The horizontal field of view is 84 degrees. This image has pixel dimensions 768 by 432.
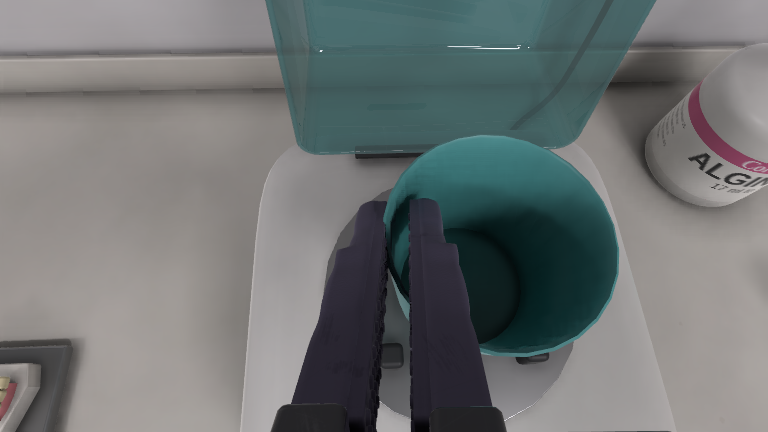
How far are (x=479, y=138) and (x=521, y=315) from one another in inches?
3.50

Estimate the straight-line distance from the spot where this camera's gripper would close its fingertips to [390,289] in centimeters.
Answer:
7.5

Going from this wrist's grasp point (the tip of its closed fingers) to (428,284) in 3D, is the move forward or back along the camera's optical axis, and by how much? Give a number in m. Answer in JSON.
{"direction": "back", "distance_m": 0.059}

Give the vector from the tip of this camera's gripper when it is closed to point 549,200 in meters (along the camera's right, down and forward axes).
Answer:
(0.062, -0.008, 0.007)

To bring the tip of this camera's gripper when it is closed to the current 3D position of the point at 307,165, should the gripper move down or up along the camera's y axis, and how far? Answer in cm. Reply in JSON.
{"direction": "up", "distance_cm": 3.3}

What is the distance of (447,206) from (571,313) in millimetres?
74

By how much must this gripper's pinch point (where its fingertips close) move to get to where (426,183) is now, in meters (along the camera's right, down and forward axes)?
(0.011, -0.015, 0.006)

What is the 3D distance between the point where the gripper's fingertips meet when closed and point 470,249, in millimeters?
65

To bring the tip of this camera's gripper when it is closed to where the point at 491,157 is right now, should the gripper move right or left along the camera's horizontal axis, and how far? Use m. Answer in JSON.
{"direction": "right", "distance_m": 0.037}

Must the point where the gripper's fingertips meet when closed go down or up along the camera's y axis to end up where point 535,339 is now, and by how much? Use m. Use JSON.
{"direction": "down", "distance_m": 0.043}

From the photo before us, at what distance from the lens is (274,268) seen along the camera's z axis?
238 mm

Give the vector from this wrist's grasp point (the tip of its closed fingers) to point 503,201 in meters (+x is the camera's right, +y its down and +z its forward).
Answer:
(0.048, -0.008, 0.026)

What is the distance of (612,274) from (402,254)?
91 millimetres

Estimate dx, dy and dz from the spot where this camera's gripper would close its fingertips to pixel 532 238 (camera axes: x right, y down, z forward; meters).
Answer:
(0.062, 0.009, 0.027)

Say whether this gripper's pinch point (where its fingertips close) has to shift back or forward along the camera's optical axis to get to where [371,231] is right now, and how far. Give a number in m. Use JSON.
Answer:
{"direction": "back", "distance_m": 0.028}

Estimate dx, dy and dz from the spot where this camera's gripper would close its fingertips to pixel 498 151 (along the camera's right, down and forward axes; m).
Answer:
(0.039, -0.027, 0.000)

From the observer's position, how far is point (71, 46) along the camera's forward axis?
42.6 cm

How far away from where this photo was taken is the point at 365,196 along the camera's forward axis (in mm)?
257

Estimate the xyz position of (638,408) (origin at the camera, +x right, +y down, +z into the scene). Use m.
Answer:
(0.128, 0.097, 0.213)

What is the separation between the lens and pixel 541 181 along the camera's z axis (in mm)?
172
